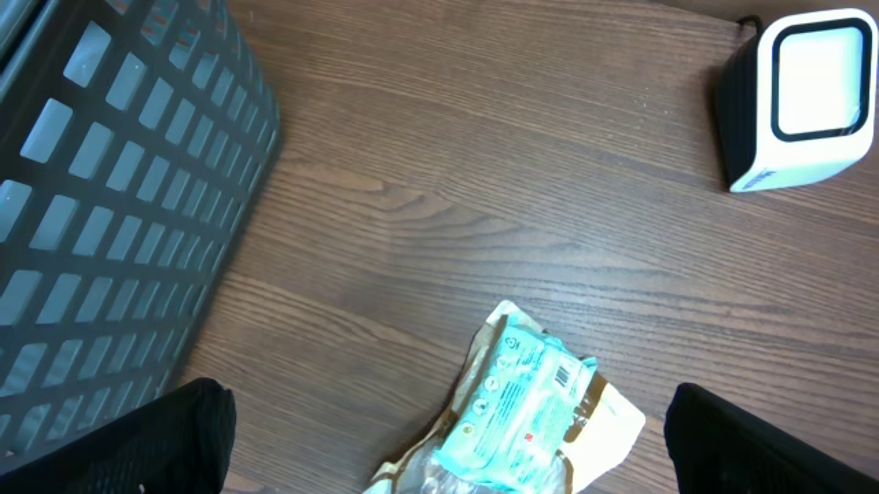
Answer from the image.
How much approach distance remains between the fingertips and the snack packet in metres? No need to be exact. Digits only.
0.17
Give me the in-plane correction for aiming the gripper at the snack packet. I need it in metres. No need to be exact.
0.07 to the right / 0.19 down
